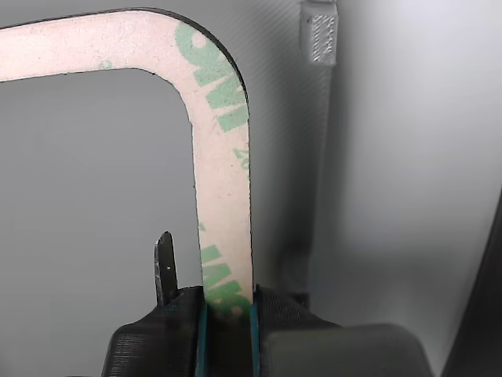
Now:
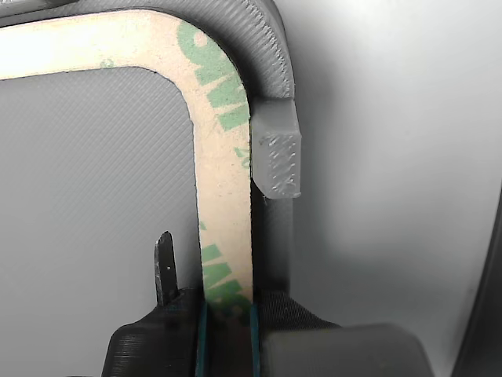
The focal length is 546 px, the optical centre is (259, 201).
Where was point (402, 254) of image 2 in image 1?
[424, 177]
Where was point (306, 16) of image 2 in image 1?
out of view
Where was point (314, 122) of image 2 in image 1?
[352, 48]
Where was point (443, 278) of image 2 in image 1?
[459, 206]
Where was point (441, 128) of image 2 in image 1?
[461, 65]
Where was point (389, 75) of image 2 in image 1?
[417, 15]
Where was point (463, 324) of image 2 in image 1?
[477, 258]
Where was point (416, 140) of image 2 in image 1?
[439, 73]
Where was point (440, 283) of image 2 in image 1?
[457, 211]
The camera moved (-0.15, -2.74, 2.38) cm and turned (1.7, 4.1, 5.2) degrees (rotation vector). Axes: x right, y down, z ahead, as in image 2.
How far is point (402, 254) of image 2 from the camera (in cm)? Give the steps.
Same point in image 1: (424, 177)
Lens distortion: too large to triangulate
Depth by eye ≈ 18.6 cm
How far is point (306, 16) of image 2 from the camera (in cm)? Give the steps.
Same point in image 1: out of view, so can't triangulate
Depth by eye ≈ 14.8 cm
